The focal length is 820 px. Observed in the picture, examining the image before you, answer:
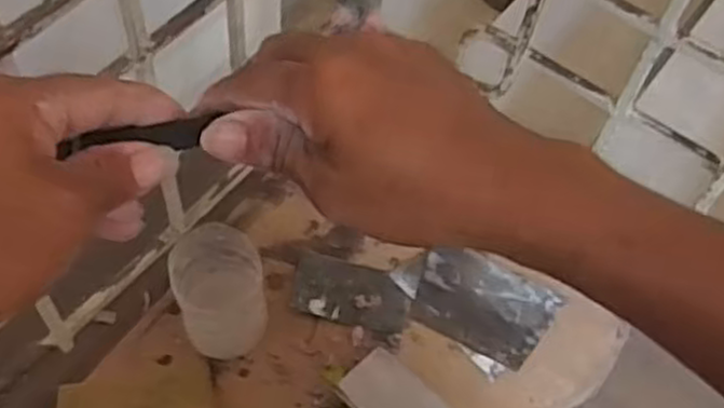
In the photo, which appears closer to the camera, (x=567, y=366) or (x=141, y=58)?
(x=141, y=58)

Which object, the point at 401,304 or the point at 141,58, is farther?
the point at 401,304

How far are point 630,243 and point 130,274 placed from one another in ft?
1.940

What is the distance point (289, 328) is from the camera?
822mm

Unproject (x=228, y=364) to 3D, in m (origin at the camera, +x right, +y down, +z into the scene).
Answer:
(-0.130, 0.155, 0.791)

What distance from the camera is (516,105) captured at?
1303 mm

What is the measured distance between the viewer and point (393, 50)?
31.9 centimetres

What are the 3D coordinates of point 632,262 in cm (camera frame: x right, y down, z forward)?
(9.5, 2.1, 29.4)

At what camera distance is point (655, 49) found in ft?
2.156

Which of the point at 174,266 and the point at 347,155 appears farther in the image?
the point at 174,266

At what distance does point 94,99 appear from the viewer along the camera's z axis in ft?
0.996

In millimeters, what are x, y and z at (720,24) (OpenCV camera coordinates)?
(601, -302, 1411)

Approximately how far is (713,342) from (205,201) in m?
0.604

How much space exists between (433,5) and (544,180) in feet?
5.262

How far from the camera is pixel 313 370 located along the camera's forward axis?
2.615 feet

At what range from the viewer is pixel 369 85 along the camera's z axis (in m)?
0.292

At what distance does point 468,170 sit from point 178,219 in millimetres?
552

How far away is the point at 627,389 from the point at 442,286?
0.684ft

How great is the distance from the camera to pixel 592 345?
0.824 m

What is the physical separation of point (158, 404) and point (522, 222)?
0.553 m

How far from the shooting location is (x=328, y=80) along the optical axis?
0.963 ft

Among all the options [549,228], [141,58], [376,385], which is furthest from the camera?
[376,385]

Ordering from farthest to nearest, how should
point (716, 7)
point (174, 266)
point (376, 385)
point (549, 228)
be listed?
point (716, 7) > point (376, 385) > point (174, 266) > point (549, 228)
